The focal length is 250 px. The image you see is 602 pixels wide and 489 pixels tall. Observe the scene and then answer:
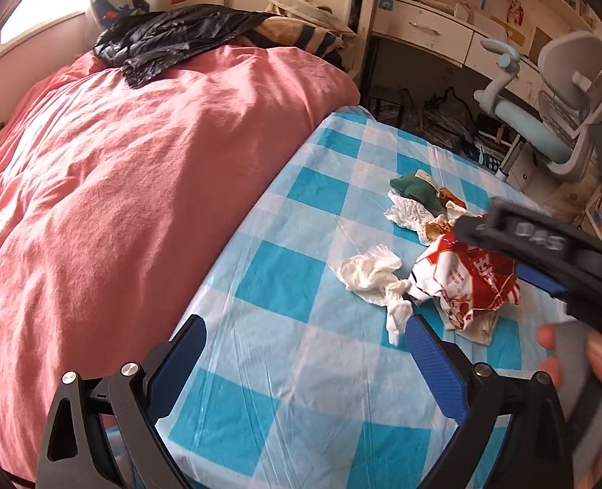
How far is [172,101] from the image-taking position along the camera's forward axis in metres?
0.268

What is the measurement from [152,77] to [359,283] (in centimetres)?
48.4

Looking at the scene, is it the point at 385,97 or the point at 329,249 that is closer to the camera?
the point at 329,249

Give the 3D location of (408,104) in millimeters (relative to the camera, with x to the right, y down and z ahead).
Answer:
(593, -780, 1139)

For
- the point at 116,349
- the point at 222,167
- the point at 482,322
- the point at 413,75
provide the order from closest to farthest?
1. the point at 116,349
2. the point at 482,322
3. the point at 222,167
4. the point at 413,75

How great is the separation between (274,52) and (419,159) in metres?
0.372

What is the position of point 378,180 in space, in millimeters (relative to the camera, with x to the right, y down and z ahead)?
(94, -78, 284)

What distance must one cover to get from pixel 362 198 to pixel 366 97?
1.171m

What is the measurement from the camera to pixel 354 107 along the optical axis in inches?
18.05

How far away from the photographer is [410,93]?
123.9 cm

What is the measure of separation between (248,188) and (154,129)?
13.3 centimetres

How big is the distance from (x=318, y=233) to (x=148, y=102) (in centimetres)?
30.5

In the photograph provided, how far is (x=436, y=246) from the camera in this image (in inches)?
6.79

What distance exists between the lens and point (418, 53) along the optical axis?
1038 mm

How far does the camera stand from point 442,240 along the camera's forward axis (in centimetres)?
17.3

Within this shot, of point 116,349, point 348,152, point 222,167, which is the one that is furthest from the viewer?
point 348,152

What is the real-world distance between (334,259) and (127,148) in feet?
0.737

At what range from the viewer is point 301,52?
430 mm

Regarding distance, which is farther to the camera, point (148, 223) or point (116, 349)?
point (148, 223)

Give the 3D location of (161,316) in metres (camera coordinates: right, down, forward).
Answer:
(-0.100, 0.051, 0.153)

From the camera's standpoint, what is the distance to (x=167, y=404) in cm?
6.4

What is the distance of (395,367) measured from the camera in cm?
15.3
